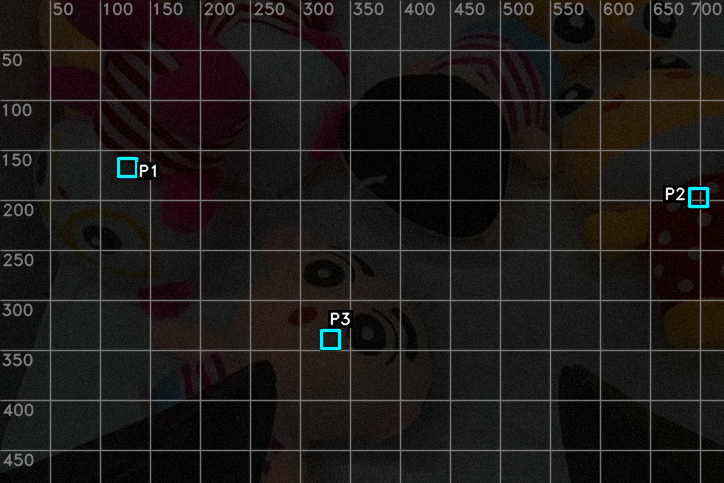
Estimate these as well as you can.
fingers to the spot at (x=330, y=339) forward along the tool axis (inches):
4
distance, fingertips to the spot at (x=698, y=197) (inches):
10
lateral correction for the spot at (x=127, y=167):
left
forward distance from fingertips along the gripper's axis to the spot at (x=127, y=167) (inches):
7
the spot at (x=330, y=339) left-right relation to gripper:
left
